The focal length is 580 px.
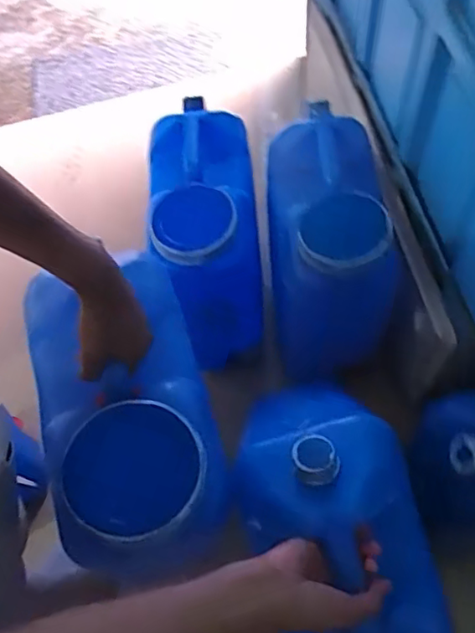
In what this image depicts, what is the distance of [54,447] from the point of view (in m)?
0.580

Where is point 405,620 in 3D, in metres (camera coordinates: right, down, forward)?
(0.151, 0.273, 0.526)

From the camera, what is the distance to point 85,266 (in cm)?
47.9

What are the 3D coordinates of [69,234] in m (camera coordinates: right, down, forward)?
(-0.138, -0.067, 0.480)

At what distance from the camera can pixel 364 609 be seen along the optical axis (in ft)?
1.533

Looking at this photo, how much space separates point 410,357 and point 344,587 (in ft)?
1.815

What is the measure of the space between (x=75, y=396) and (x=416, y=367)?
60.9 centimetres

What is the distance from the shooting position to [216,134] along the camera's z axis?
87.8 cm

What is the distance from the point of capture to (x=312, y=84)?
125.4 centimetres

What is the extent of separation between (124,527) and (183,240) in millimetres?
405

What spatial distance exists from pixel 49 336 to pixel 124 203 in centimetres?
81.0

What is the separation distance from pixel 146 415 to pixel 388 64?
0.690 m

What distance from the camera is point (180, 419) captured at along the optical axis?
514 mm

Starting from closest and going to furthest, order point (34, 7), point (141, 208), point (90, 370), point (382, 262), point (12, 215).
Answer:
point (12, 215)
point (90, 370)
point (382, 262)
point (141, 208)
point (34, 7)

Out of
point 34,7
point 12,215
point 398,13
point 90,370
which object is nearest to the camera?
point 12,215

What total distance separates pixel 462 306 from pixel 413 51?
36.2 cm

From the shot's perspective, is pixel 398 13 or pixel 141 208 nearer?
pixel 398 13

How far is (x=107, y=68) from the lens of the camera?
1.655 m

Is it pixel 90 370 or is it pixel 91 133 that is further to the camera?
pixel 91 133

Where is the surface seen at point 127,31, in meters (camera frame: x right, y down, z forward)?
(-0.323, -0.839, 1.705)

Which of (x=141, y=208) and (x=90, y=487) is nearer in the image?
(x=90, y=487)

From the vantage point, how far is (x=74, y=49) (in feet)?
5.524

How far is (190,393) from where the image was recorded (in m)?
0.596
